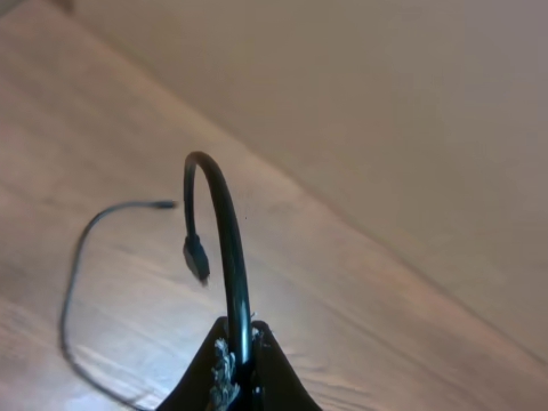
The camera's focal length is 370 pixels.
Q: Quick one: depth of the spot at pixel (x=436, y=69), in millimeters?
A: Roughly 427 millimeters.
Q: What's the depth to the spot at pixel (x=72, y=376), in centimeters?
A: Roughly 38.7 centimeters from the viewpoint.
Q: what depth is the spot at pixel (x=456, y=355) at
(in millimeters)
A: Somewhere near 713 millimeters.
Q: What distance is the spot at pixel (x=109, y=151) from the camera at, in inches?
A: 19.4 inches, roughly.
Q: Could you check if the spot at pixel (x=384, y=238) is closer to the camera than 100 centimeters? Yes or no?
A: yes
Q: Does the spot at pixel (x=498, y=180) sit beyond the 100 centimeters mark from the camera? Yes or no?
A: no
